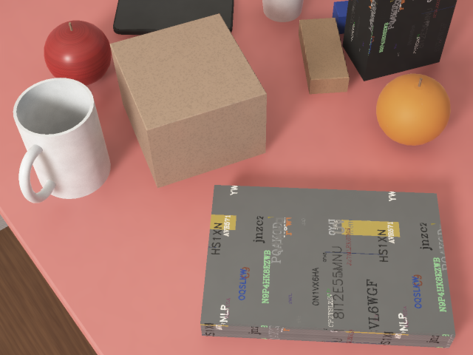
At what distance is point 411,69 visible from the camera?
2.670ft

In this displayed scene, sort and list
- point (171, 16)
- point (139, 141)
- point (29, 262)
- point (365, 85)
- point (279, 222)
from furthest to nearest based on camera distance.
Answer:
point (29, 262)
point (171, 16)
point (365, 85)
point (139, 141)
point (279, 222)

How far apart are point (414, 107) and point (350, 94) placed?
0.112 meters

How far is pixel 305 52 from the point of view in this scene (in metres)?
0.803

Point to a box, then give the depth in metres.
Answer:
(323, 56), 0.797 metres

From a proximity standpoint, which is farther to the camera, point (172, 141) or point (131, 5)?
point (131, 5)

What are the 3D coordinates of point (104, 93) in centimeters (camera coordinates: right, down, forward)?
(-15.1, -9.6, 80.2)

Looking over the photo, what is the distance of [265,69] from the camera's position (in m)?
0.820

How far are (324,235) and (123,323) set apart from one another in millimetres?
200

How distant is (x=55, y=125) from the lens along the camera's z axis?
726 millimetres

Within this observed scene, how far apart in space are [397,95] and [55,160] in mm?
342

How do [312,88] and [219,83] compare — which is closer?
[219,83]

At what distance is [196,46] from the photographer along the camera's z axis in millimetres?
713

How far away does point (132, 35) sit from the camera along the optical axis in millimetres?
861

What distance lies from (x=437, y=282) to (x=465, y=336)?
0.052 m

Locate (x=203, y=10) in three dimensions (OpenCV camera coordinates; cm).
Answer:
(-4.1, -20.7, 87.3)

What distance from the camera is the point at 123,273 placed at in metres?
0.661

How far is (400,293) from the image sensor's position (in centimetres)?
61.5
